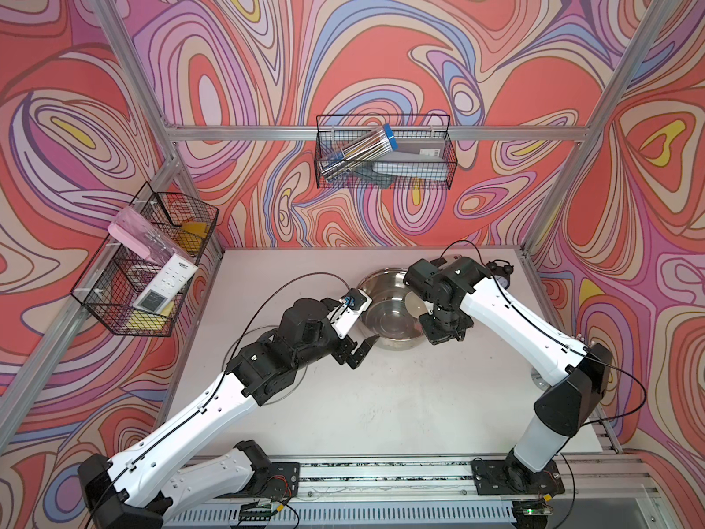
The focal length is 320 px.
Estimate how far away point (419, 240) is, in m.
1.245
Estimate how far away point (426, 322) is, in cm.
69.9
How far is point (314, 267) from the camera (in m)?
1.255
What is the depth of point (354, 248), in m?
1.256
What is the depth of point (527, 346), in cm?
48.0
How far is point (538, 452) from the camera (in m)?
0.594
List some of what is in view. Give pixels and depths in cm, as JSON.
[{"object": "aluminium base rail", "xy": [575, 491], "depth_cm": 70.5}]
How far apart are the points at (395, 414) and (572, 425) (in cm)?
46.9
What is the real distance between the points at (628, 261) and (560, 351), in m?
0.529
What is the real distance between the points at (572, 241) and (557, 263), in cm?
10.3
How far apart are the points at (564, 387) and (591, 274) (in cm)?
65.4
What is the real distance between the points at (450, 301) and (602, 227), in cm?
62.4
